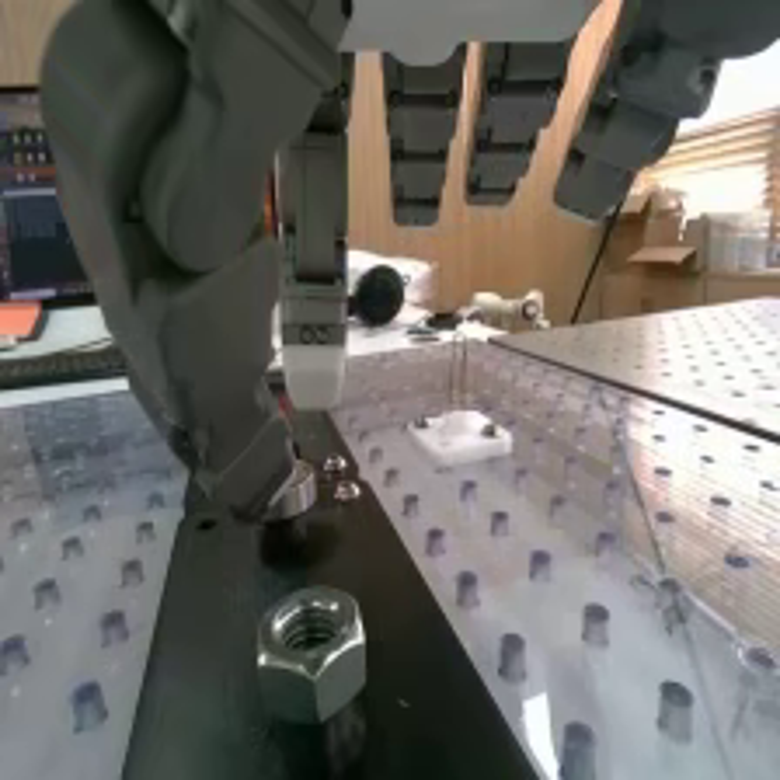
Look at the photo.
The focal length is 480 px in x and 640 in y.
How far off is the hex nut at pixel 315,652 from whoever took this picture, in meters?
~0.079 meters.
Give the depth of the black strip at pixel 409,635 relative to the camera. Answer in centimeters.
~10.9 centimeters.
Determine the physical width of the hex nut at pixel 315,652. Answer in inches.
~0.7 inches.
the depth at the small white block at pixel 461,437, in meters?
~0.220 meters.
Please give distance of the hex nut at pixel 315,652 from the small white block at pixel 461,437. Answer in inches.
~5.8 inches.
